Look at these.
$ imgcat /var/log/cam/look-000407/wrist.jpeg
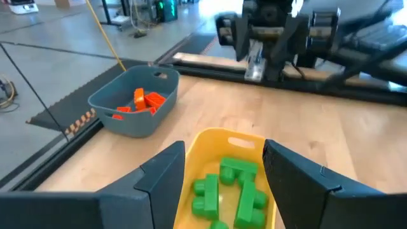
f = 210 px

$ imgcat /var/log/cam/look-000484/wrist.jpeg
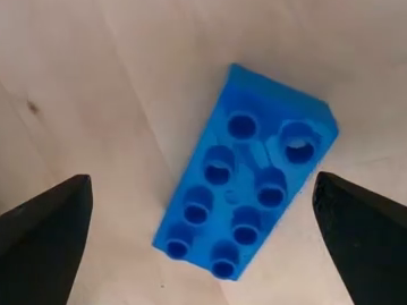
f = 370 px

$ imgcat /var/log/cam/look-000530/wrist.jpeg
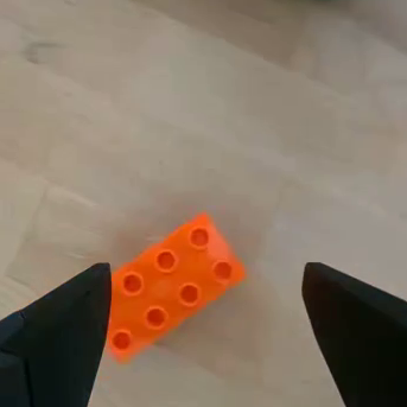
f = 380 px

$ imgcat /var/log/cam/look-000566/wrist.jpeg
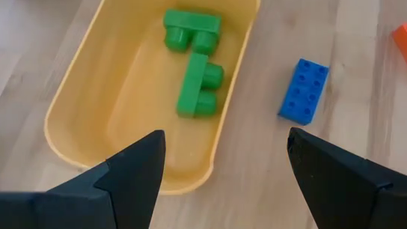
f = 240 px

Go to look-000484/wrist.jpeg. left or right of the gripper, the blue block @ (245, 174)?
Right for the blue block @ (245, 174).
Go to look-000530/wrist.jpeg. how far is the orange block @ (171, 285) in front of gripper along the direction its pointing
Around 25mm forward.
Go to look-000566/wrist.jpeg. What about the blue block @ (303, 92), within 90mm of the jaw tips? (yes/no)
No.
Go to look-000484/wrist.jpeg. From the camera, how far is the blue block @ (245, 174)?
It's about 117mm away.
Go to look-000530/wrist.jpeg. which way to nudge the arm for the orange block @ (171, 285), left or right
Left!
